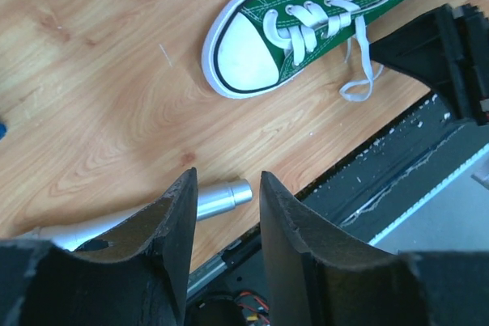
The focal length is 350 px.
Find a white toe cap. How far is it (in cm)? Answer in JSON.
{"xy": [247, 66], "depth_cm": 30.6}
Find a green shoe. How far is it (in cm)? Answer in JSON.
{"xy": [309, 6], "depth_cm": 30.3}
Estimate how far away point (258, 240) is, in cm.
41.4
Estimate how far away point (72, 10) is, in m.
0.29
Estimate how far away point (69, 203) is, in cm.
33.5
